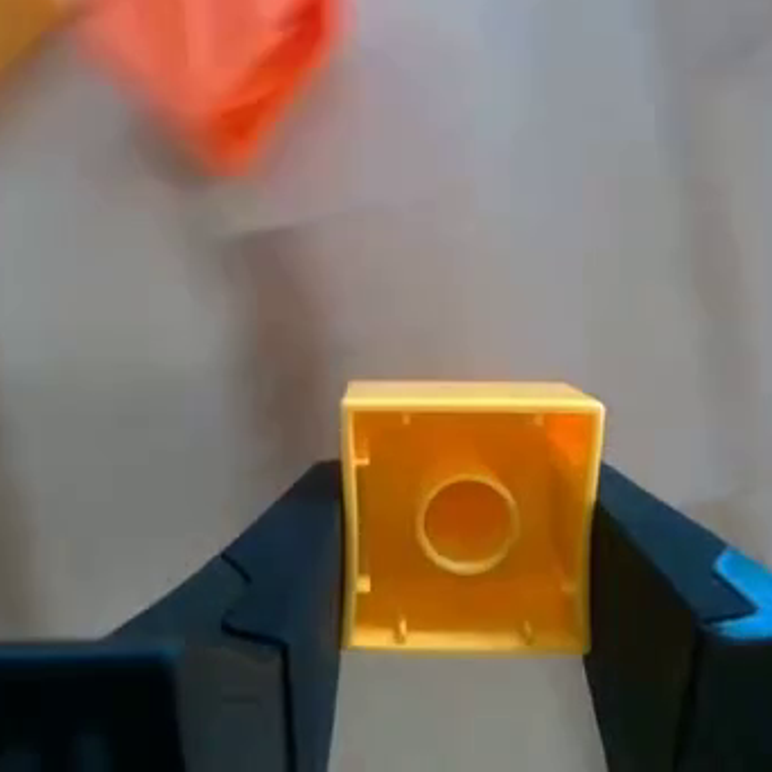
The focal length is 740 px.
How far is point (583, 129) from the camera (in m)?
0.130
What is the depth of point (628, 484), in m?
0.095
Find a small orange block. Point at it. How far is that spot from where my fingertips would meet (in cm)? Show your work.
Where the fingertips would meet: pixel (450, 494), depth: about 10.9 cm
Small orange block: pixel (468, 454), depth: about 9.1 cm
Ahead = object depth - fingertip depth = 9.1 - 10.9 = -1.8 cm
Right of the fingertips: about 0.1 cm
Down from the fingertips: about -0.8 cm
Distance = sqrt(ahead^2 + right^2 + down^2) = sqrt((-1.8)^2 + 0.1^2 + (-0.8)^2) = 2.0 cm
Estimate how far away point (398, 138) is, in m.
0.127
